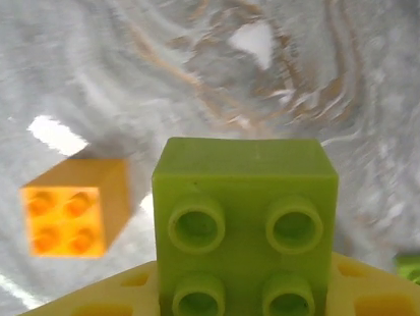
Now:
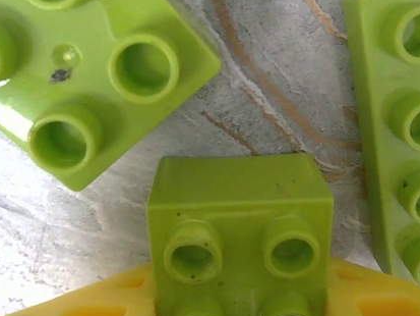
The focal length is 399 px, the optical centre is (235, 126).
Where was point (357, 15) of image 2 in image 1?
[398, 270]
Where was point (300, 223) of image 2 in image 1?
moved
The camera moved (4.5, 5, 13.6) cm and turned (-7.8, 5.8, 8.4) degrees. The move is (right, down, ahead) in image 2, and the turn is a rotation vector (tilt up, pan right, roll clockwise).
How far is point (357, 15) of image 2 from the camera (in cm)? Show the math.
Match in image 1: (398, 270)
Lens distortion: small
Corrected for the turn = (398, 270) rotated by (7.8, -5.8, -8.4) degrees = (362, 187)
Disparity in y = 187 − 15 = 172 px
Pixels from centre = 187 − 126 = 61 px
Depth = (focal length × move down − pixels from centre × move ahead) / disparity = (399 × 5 − 61 × 13.6) / 172 = (1995 − 829.6) / 172 = 1165.4 / 172 = 6.8 cm
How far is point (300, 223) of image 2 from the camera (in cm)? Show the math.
Match in image 1: it moved, so can't triangulate
Depth by eye ≈ 6.5 cm
